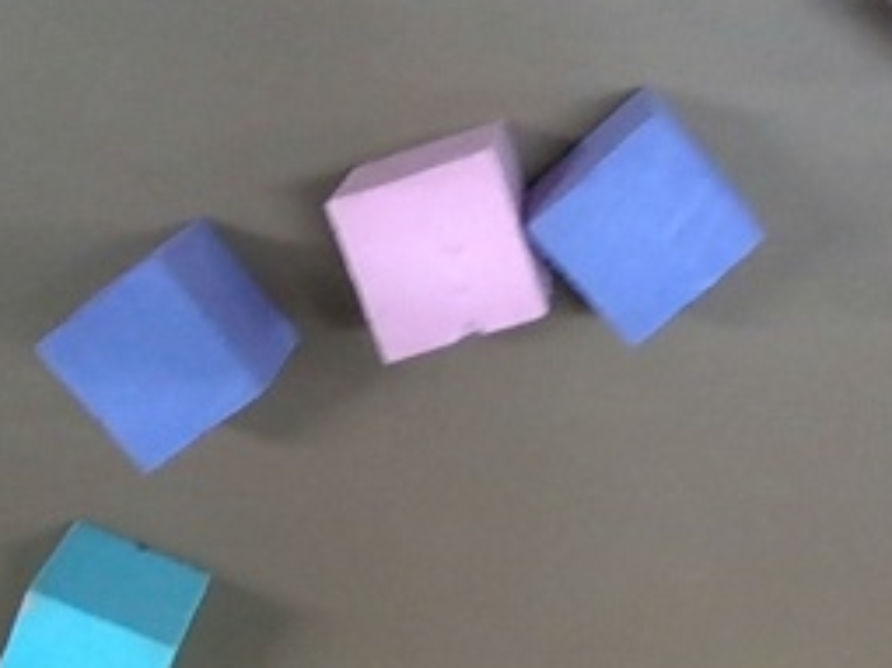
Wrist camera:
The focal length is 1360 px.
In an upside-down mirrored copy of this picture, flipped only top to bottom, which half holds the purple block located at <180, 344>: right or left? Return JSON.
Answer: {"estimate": "left"}
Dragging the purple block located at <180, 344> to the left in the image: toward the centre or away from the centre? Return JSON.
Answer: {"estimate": "away from the centre"}
